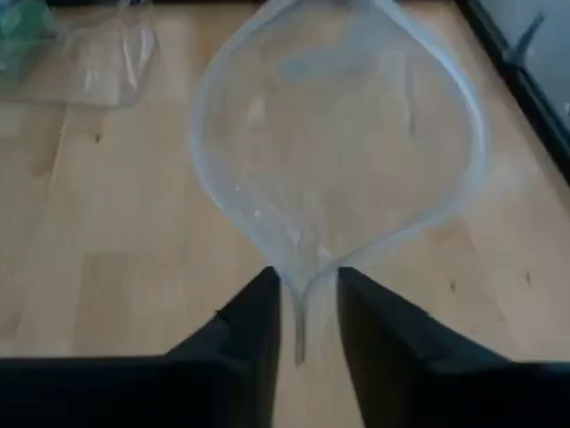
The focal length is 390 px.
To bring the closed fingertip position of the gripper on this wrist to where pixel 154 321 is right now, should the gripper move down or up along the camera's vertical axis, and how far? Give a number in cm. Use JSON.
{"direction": "down", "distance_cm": 6.5}

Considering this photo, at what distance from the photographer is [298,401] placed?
27.7 cm

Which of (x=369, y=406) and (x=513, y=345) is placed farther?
(x=513, y=345)

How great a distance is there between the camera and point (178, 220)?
13.66 inches

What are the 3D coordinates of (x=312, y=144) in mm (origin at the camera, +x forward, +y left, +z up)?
(372, -26, 67)

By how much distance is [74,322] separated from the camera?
29.2 centimetres

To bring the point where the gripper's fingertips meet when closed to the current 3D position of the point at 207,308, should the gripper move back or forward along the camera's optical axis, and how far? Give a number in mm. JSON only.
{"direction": "forward", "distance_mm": 197}

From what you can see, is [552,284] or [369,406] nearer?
[369,406]

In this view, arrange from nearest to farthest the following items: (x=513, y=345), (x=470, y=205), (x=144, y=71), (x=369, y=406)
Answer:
(x=369, y=406), (x=513, y=345), (x=470, y=205), (x=144, y=71)

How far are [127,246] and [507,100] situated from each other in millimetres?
458

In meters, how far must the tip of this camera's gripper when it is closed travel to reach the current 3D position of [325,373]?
0.206

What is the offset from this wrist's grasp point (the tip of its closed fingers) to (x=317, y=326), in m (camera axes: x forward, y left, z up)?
(0.197, -0.019, -0.070)

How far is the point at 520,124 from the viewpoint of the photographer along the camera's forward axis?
1.473ft

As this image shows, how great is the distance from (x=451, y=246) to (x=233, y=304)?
32.1cm

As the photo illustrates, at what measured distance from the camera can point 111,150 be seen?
1.257ft

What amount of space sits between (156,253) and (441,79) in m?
0.389

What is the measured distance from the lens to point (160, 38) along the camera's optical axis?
1.581ft

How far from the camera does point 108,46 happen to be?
467 mm

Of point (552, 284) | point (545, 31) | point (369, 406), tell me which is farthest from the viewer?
point (545, 31)

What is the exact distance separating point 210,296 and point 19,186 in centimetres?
21.6

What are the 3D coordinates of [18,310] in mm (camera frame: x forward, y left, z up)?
(293, 210, -76)

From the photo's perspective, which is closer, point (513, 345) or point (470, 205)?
point (513, 345)

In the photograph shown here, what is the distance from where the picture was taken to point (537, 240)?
1.201 ft

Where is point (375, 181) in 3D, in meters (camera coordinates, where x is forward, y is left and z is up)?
(0.360, -0.084, 0.030)

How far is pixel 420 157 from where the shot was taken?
15.29 inches

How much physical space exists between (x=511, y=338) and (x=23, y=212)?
0.434 meters

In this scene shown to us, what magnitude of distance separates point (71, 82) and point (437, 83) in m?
0.427
